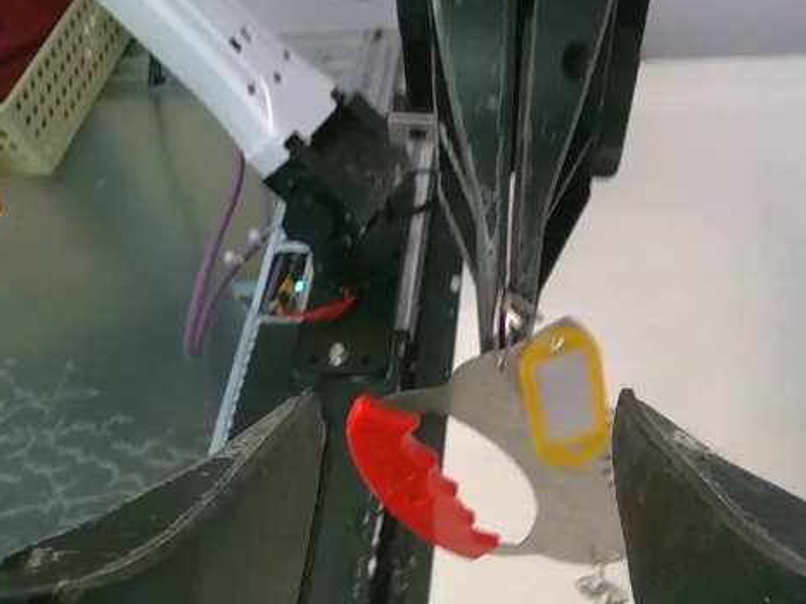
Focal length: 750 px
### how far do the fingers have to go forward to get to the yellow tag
approx. 3 cm

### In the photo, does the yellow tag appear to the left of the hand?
no

